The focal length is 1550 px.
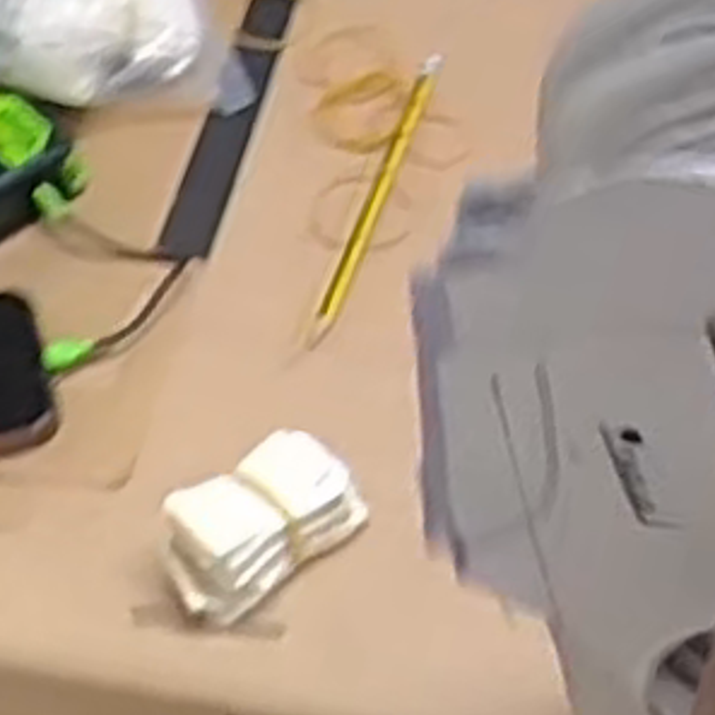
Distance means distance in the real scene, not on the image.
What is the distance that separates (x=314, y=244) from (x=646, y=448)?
0.331 metres

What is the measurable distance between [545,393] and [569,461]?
22mm

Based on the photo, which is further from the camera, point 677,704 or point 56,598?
point 56,598

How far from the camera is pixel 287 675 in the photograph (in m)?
0.532

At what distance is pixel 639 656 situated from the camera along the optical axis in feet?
1.335

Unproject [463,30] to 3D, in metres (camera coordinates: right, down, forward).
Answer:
(0.050, -0.155, 0.737)

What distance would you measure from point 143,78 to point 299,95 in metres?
0.071

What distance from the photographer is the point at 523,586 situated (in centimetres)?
41.3

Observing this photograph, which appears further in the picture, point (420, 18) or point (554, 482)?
point (420, 18)

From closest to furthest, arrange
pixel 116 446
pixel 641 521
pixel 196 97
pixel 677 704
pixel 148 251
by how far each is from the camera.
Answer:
pixel 641 521 → pixel 677 704 → pixel 116 446 → pixel 148 251 → pixel 196 97

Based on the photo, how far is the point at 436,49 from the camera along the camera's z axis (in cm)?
73.3

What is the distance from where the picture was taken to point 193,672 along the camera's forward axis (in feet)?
1.765

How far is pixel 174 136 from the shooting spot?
707mm

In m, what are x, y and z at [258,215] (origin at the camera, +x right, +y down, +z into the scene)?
(-0.042, -0.061, 0.676)

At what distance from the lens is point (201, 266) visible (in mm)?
657

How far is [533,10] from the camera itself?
0.743 m

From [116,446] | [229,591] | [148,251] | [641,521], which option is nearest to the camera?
[641,521]

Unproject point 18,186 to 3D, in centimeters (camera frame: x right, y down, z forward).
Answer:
(-14.2, -7.2, 66.4)

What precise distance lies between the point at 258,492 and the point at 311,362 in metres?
0.084

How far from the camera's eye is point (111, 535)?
57.6 cm

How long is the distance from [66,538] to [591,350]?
29.9cm

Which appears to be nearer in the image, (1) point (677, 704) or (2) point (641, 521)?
(2) point (641, 521)

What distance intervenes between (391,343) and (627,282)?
30.6 cm
